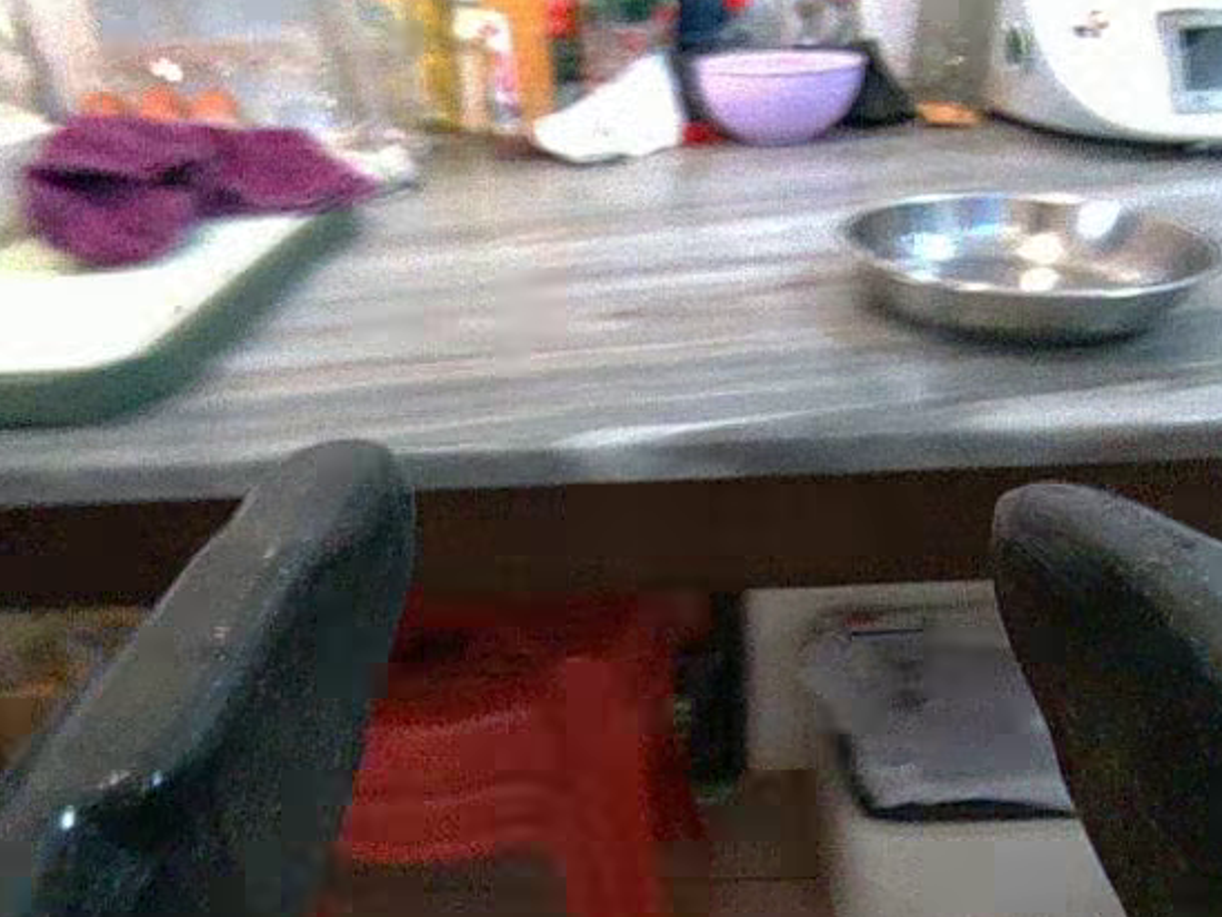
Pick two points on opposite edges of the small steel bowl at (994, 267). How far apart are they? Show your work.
Real size ≈ 13.9 cm
Opposite edges: (866, 267), (1214, 267)
Size in pixels = 1214 - 866 = 348 px
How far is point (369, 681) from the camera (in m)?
0.087
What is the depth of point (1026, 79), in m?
0.726
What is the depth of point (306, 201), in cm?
53.9
